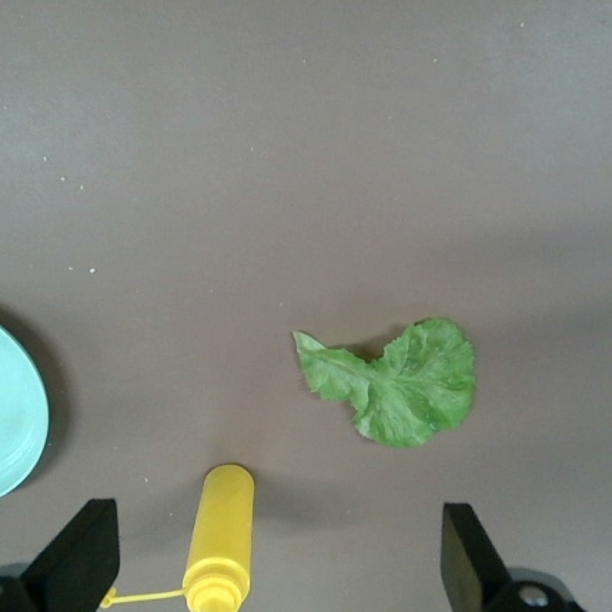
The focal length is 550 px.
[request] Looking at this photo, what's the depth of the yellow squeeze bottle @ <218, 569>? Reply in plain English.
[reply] The yellow squeeze bottle @ <218, 569> is at a depth of 0.389 m.
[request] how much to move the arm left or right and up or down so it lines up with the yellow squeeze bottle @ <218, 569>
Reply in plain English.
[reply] To face the yellow squeeze bottle @ <218, 569> head-on, the hand should translate 0.060 m left and 0.146 m down.
